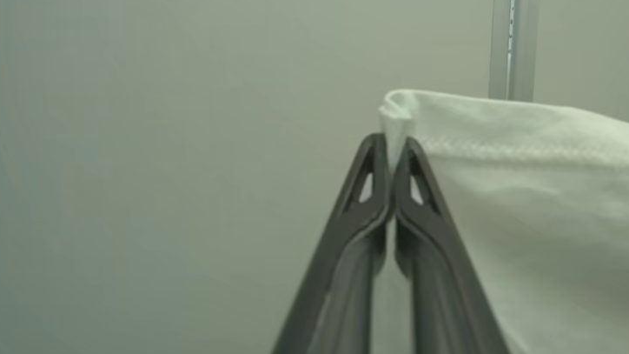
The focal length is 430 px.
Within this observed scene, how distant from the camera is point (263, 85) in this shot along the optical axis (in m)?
0.58

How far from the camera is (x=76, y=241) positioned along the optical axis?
57.6 centimetres

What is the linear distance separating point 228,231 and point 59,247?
0.659 feet

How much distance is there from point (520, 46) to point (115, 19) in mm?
571

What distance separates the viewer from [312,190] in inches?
24.98

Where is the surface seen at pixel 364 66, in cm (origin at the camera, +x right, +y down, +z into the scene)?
(7.3, -16.2, 61.1)

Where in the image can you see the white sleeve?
(602, 246)

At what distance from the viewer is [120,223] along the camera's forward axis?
585mm

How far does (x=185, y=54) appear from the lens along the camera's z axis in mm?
524

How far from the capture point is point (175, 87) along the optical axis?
53.2 centimetres

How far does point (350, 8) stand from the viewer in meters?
0.59

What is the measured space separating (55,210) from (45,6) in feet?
0.77

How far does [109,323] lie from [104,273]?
6.9 cm

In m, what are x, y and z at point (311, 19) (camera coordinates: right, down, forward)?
(-0.004, -0.220, 0.583)

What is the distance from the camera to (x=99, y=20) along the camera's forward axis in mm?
500
